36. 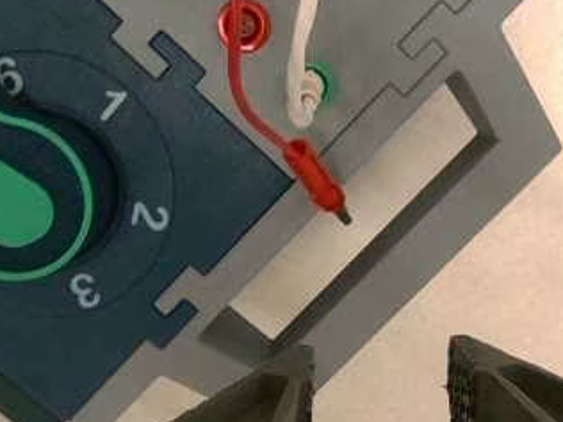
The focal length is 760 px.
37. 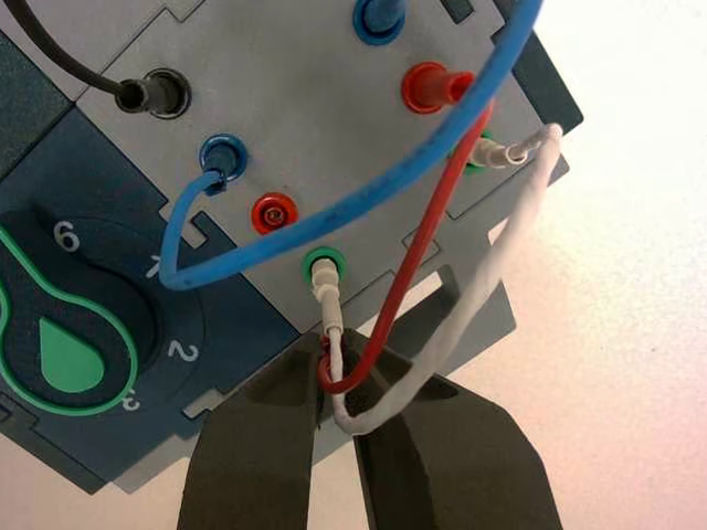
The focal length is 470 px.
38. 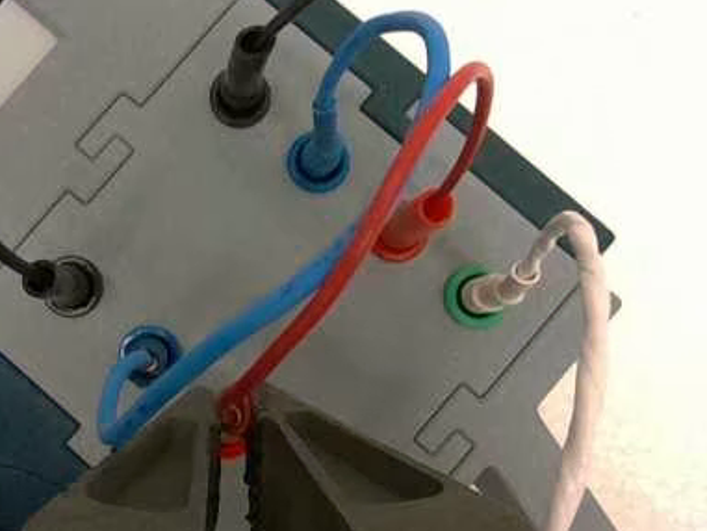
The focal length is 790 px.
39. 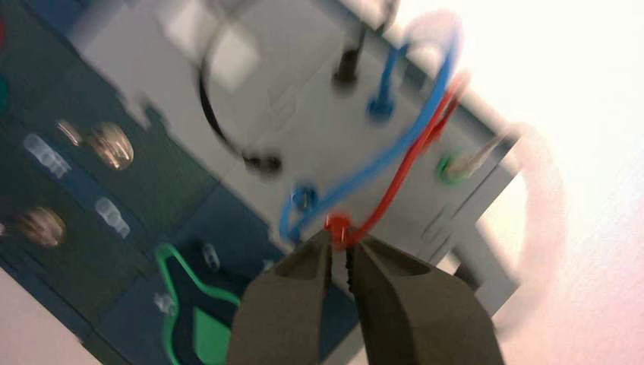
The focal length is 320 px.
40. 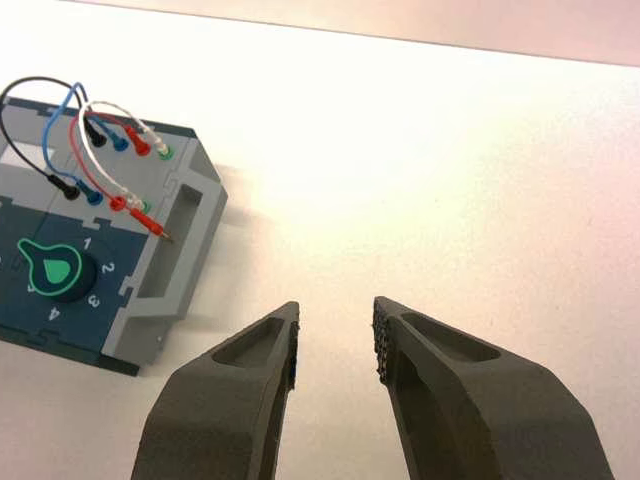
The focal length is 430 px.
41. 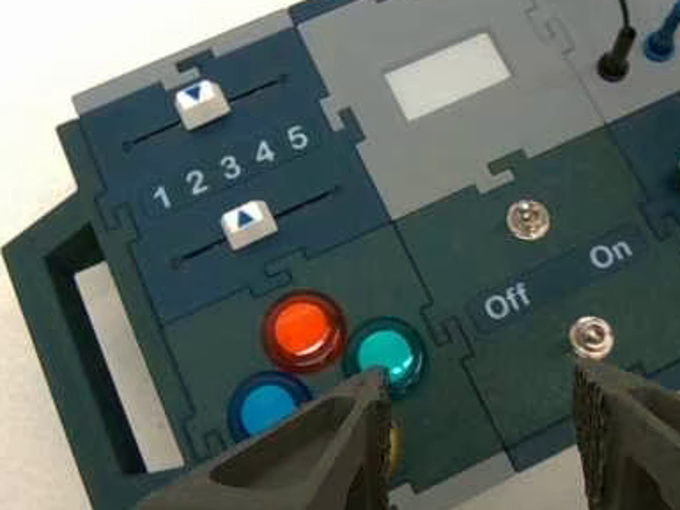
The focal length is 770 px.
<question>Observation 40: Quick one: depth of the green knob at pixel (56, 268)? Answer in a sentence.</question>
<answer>It's roughly 322 millimetres from the lens.</answer>
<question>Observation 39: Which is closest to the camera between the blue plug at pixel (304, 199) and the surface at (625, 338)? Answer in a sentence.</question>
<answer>That's the blue plug at pixel (304, 199).</answer>
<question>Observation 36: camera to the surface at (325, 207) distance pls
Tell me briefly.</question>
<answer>201 millimetres or so.</answer>
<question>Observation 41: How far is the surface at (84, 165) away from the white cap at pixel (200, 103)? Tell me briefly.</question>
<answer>roughly 56 millimetres</answer>
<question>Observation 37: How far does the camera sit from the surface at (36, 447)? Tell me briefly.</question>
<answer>Approximately 163 millimetres.</answer>
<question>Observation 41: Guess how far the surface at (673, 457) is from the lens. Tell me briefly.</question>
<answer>Roughly 90 millimetres.</answer>
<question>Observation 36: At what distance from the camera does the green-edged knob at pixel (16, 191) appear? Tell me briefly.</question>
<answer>Looks like 193 millimetres.</answer>
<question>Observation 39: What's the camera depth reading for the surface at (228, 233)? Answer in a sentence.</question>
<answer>It's roughly 161 millimetres from the lens.</answer>
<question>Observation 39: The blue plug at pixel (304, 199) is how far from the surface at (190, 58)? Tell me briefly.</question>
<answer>About 92 millimetres.</answer>
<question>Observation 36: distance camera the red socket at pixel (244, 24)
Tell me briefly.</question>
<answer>Somewhere near 201 millimetres.</answer>
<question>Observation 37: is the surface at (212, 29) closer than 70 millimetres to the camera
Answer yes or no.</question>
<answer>No</answer>
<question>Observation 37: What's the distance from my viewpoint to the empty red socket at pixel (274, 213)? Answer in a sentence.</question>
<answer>That's 142 millimetres.</answer>
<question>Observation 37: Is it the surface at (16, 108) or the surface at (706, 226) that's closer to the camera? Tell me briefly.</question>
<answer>The surface at (16, 108), by the look of it.</answer>
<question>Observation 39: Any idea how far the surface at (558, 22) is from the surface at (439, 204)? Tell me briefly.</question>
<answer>~197 millimetres</answer>
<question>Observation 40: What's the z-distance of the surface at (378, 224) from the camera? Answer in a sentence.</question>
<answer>The camera is 440 millimetres from the surface at (378, 224).</answer>
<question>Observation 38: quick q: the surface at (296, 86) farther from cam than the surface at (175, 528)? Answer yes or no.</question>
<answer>Yes</answer>
